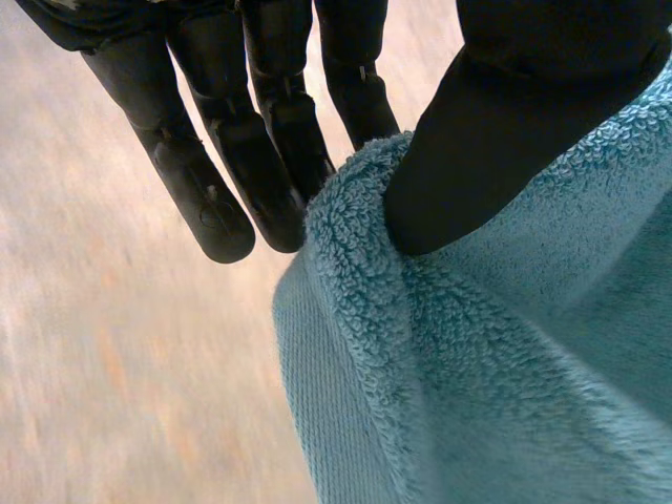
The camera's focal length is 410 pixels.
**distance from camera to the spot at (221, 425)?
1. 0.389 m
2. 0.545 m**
2

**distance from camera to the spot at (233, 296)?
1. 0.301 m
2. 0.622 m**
2

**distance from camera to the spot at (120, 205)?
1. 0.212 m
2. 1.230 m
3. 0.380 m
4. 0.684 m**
4

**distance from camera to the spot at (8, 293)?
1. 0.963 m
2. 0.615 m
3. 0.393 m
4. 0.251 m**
2

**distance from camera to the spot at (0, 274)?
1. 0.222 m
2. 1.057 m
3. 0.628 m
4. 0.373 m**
3

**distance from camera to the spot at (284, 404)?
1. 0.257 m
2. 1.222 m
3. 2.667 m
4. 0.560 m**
4

